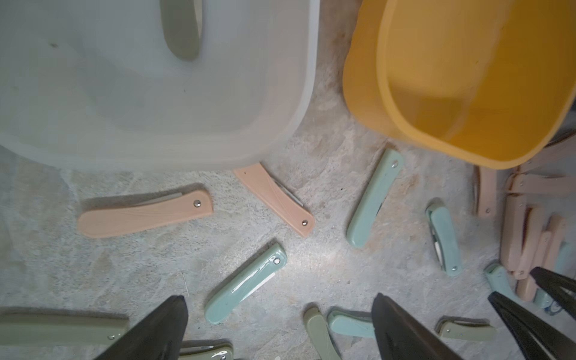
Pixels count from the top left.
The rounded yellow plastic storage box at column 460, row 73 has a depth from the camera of 19.1 centimeters.
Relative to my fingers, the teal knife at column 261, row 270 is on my left.
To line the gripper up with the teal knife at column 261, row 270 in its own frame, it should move 1.9 centimeters to the left and 6.5 centimeters down.
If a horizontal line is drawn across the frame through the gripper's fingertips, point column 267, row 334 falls below it.
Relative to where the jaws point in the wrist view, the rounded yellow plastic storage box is 9.3 centimeters up.
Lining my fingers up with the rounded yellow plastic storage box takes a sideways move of 17.0 centimeters to the right.
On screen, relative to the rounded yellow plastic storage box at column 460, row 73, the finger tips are lower.
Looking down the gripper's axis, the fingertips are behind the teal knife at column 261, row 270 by 7.7 centimeters.
